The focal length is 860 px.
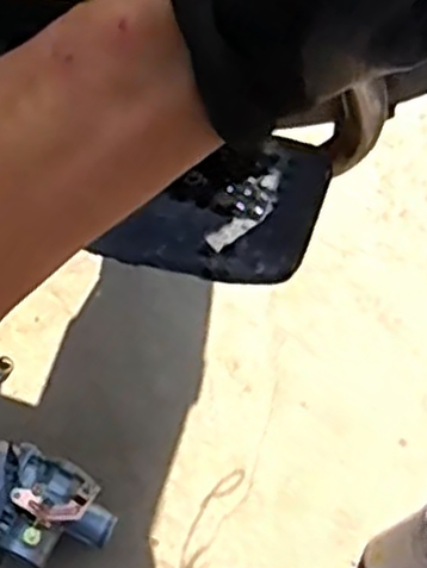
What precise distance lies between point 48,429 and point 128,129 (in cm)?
55.7

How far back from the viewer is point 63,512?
651 mm

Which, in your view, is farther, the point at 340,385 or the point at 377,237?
the point at 377,237

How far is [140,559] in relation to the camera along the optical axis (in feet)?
2.326

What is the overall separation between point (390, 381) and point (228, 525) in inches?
8.23

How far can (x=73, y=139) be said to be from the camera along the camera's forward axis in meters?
0.236

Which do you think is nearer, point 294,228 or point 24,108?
point 24,108

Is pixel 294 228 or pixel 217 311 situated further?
pixel 217 311

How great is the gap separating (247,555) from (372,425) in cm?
16.8

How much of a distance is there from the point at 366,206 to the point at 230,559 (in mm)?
386

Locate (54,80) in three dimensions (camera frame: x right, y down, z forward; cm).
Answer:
(-4.4, -5.6, 23.4)

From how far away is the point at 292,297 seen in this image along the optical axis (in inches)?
33.18

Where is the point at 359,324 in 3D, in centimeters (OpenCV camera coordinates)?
(13.9, 3.9, 84.3)

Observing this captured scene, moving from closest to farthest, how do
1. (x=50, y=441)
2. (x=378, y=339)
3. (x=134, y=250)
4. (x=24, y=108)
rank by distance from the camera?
(x=24, y=108), (x=134, y=250), (x=50, y=441), (x=378, y=339)

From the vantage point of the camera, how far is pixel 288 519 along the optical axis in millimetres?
746

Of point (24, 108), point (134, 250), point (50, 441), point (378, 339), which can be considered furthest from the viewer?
point (378, 339)

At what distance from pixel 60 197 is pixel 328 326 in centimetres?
61.3

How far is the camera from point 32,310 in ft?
2.613

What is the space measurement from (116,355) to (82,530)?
17.8 cm

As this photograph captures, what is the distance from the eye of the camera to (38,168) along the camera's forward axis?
0.781ft

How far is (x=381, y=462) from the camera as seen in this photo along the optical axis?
779 millimetres

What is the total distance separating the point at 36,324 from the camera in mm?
793

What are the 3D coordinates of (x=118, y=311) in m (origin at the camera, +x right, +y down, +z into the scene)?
(-0.090, 0.026, 0.807)
